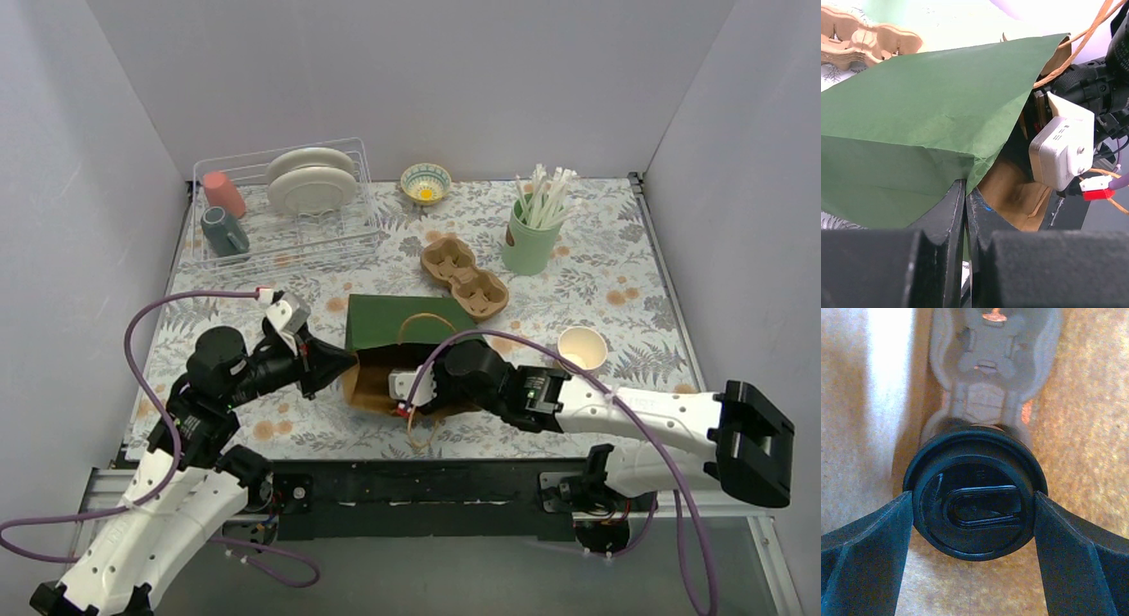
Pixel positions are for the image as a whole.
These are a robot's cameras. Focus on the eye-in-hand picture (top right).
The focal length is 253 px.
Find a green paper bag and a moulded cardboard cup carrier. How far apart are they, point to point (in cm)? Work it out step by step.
Green paper bag: at (895, 115), depth: about 17.0 cm
Moulded cardboard cup carrier: at (850, 38), depth: about 41.5 cm
Offset across the image: about 22.3 cm
Depth offset = 41.5 - 17.0 = 24.5 cm
Total distance = sqrt(offset across the image^2 + depth offset^2) = sqrt(22.3^2 + 24.5^2) = 33.1 cm
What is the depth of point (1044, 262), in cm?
3.1
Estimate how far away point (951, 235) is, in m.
0.071
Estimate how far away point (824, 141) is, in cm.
17.9
